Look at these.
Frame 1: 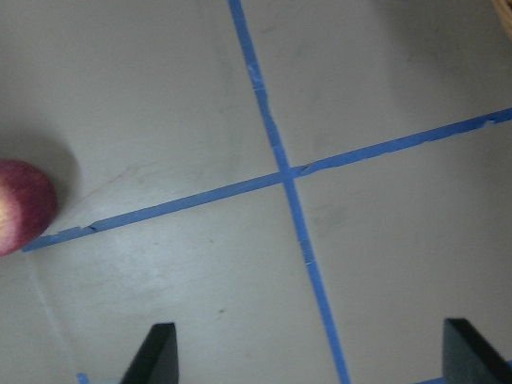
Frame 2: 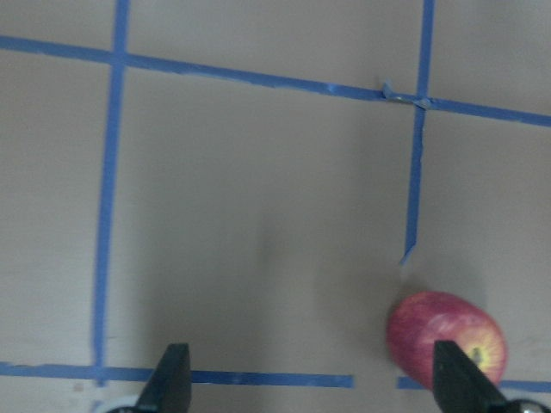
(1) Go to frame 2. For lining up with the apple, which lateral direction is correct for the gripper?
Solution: right
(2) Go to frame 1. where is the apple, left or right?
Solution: left
